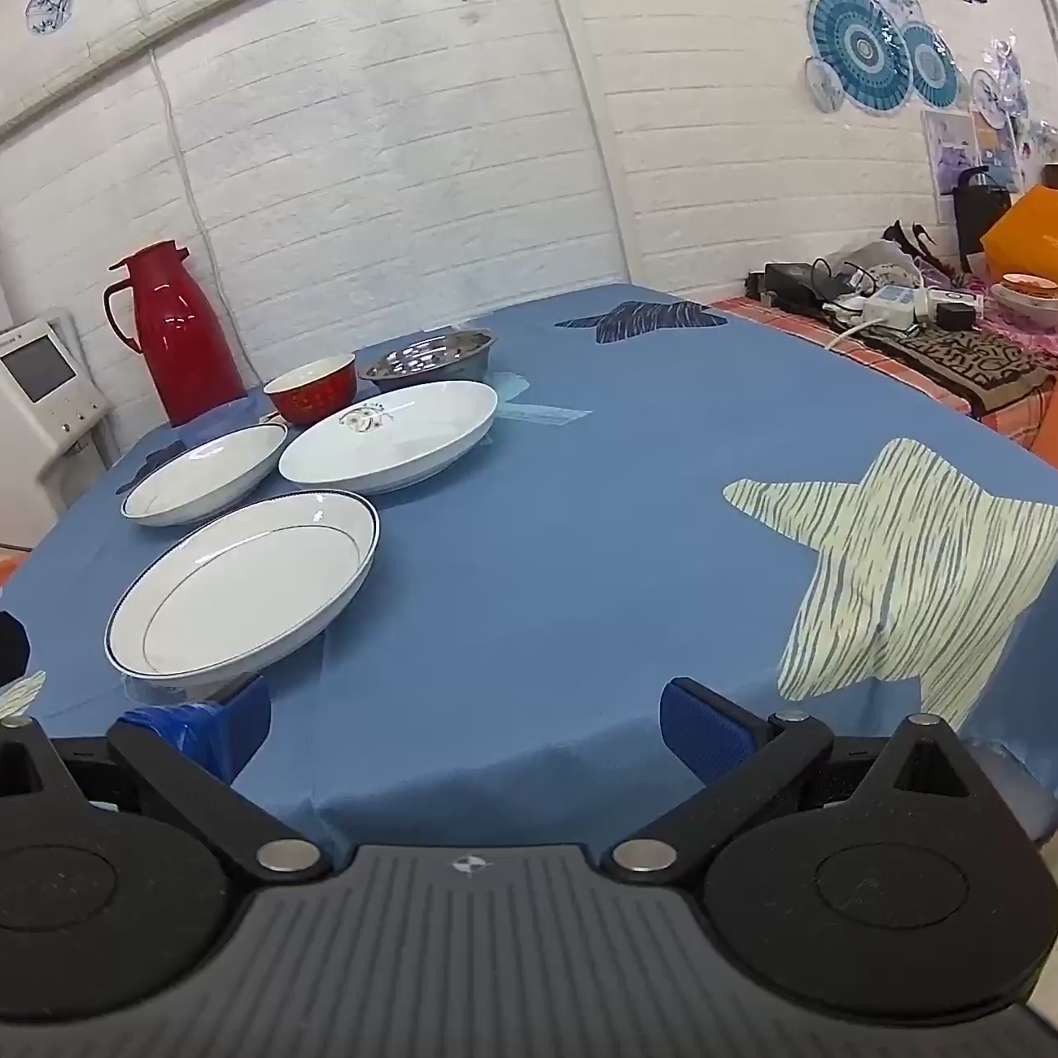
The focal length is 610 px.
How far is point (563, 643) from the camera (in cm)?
25.9
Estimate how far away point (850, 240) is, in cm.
97.6
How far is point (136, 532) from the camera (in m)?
0.52
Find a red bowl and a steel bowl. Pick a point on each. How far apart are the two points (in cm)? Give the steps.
Red bowl: pixel (316, 391), depth ≈ 60.0 cm
Steel bowl: pixel (465, 361), depth ≈ 55.1 cm
Difference across the image ≈ 15.4 cm
Depth difference = 60.0 − 55.1 = 4.9 cm
Total distance = √(difference across the image² + depth difference²) = √(15.4² + 4.9²) = 16.2 cm
